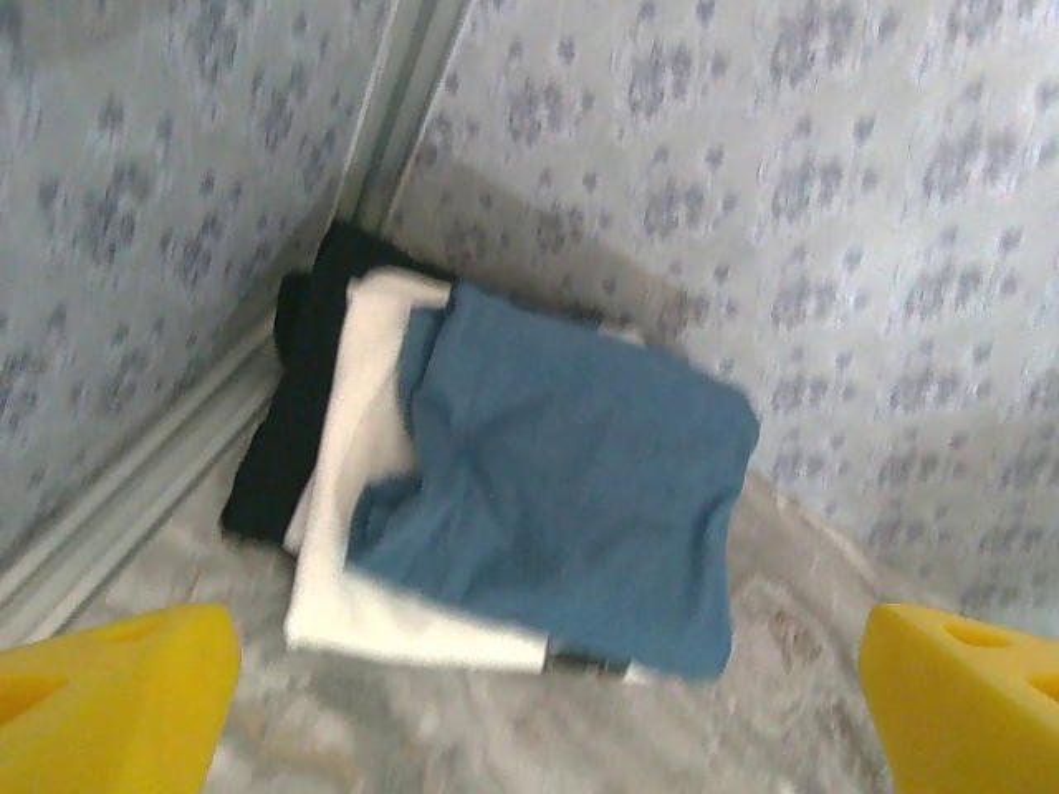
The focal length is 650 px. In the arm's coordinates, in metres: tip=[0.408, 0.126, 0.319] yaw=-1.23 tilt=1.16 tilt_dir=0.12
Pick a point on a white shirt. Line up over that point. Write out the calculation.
White shirt: at (340, 528)
Going straight down, the gripper lands: below the image
Offset right in the image ~ -0.002 m
Offset up in the image ~ 0.122 m
Image right, in the arm's axes = (cos(yaw), sin(yaw)) = (cos(-1.23), sin(-1.23)) = (0.334, -0.942)
Image up, in the arm's axes = (-sin(yaw), cos(yaw)) = (0.942, 0.334)
Move = offset right * image right + offset up * image up = -0.002 * (0.334, -0.942) + 0.122 * (0.942, 0.334) = (0.114, 0.043) m
Target = tip + move = (0.408, 0.126) + (0.114, 0.043) = (0.522, 0.169) m
Distance to move = sqrt(0.114**2 + 0.043**2) = 0.122 m
Lined up before the move (within 0.02 m)? 0.122 >= 0.02, so no
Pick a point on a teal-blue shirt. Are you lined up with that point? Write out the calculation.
Teal-blue shirt: at (561, 480)
Going straight down, the gripper lands: below the image
Offset right in the image ~ 0.108 m
Offset up in the image ~ 0.161 m
Image right, in the arm's axes = (cos(yaw), sin(yaw)) = (cos(-1.23), sin(-1.23)) = (0.334, -0.942)
Image up, in the arm's axes = (-sin(yaw), cos(yaw)) = (0.942, 0.334)
Move = offset right * image right + offset up * image up = 0.108 * (0.334, -0.942) + 0.161 * (0.942, 0.334) = (0.188, -0.048) m
Target = tip + move = (0.408, 0.126) + (0.188, -0.048) = (0.596, 0.078) m
Distance to move = sqrt(0.188**2 + (-0.048)**2) = 0.194 m
Lined up (within 0.02 m)? 0.194 >= 0.02, so no
